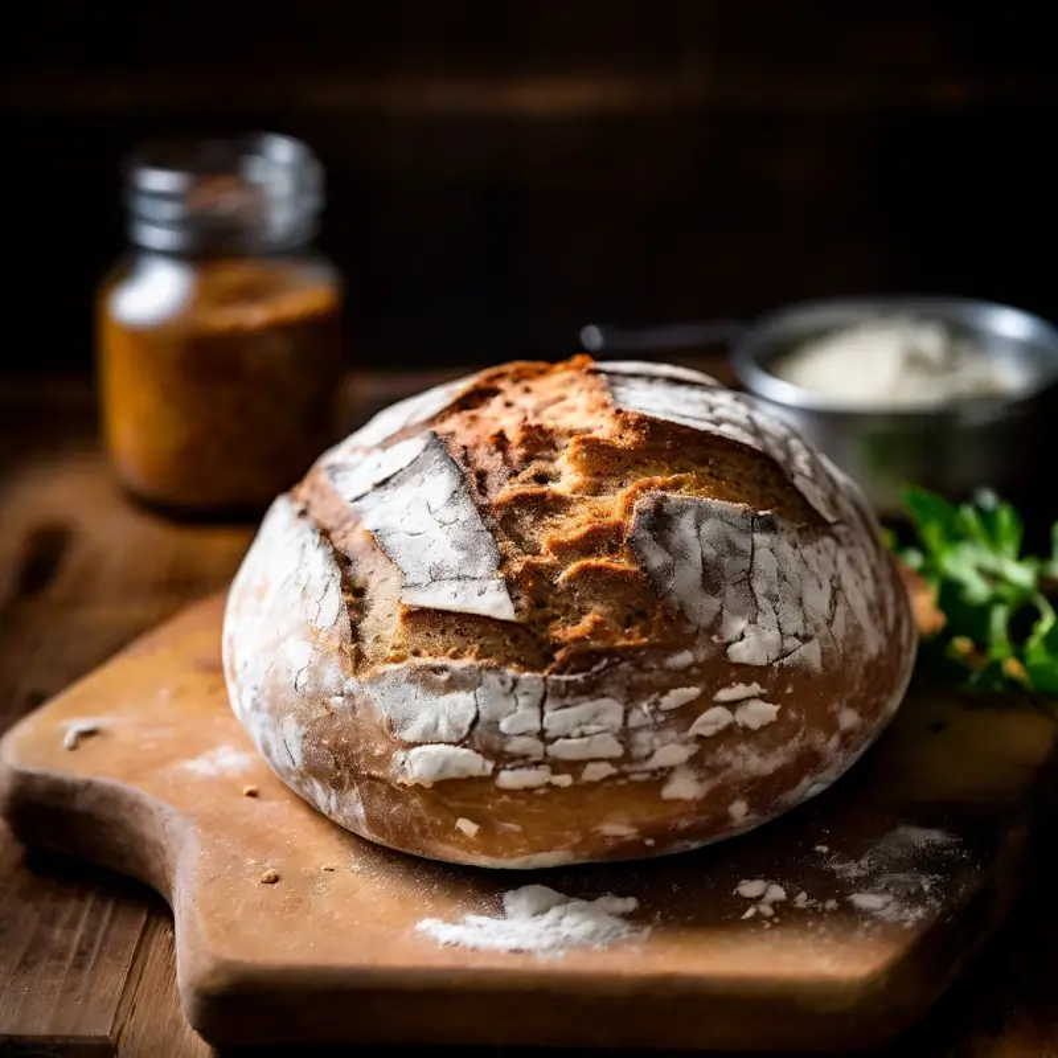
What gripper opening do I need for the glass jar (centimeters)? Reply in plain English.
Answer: Probably around 9.7 cm.
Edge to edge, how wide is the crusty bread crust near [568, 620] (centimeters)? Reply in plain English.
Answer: I'd put it at 19.8 cm.
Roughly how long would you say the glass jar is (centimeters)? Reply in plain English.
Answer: Around 14.9 cm, longest side.
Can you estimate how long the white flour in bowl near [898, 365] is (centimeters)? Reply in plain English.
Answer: I'd say 10.1 cm.
